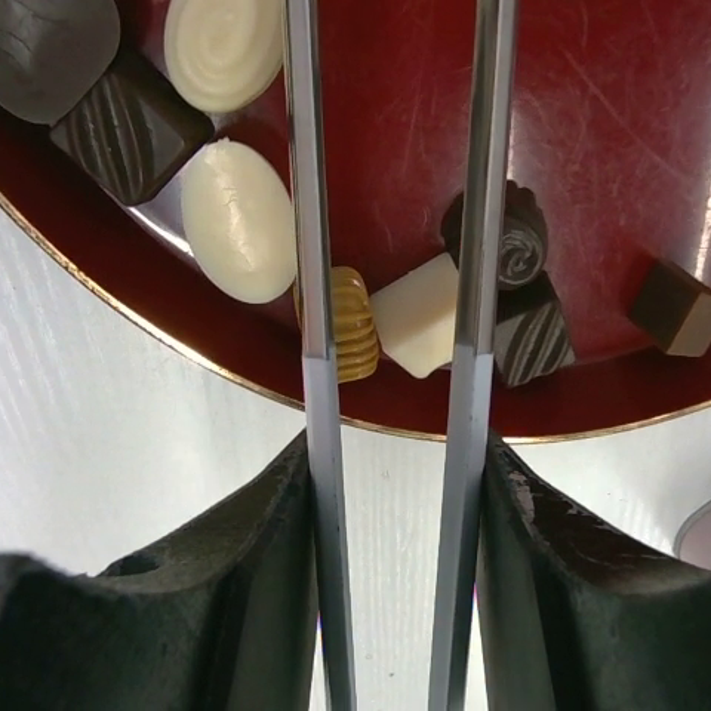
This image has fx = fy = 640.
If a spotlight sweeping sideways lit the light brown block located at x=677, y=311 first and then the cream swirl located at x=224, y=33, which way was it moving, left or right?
left
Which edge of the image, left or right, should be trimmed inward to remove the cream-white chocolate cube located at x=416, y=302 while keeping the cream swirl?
right
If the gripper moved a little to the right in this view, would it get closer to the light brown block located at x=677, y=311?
yes
